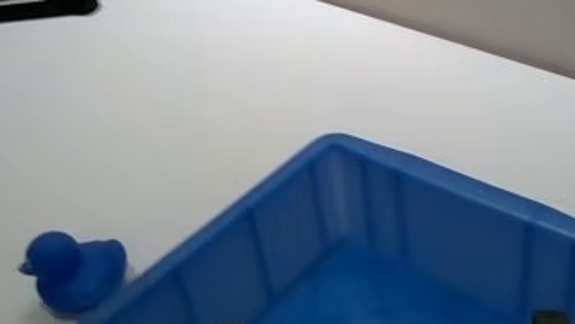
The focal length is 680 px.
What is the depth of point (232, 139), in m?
0.508
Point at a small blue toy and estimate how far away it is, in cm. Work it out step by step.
Position in the image: (80, 274)
Endpoints: (66, 315), (77, 241)
Apparent size = √((77 - 66)² + (315 - 241)²) = 75 px
Physical size ≈ 4.2 cm
Distance = focal length · physical size / apparent size = 680 · 4.2 / 75 = 38.1 cm
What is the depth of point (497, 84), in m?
0.535
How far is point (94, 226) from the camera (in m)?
0.446
